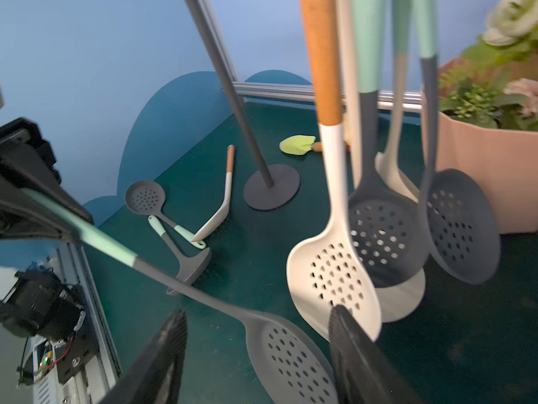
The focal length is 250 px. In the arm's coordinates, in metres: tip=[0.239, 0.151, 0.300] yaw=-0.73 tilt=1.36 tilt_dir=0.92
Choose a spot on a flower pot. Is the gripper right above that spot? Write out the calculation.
Flower pot: pixel (535, 171)
Spot straight below the gripper: below the picture
Offset right in the picture ≈ 0.260 m
Offset up in the picture ≈ 0.173 m
Picture right, in the arm's axes = (cos(yaw), sin(yaw)) = (cos(-0.73), sin(-0.73)) = (0.745, -0.667)
Picture up, in the arm's axes = (-sin(yaw), cos(yaw)) = (0.667, 0.745)
Move = offset right * picture right + offset up * picture up = 0.260 * (0.745, -0.667) + 0.173 * (0.667, 0.745) = (0.309, -0.045) m
Target = tip + move = (0.239, 0.151) + (0.309, -0.045) = (0.548, 0.106) m
Distance to move = sqrt(0.309^2 + (-0.045)^2) = 0.312 m
Lined up (within 0.02 m)? 0.312 >= 0.02, so no
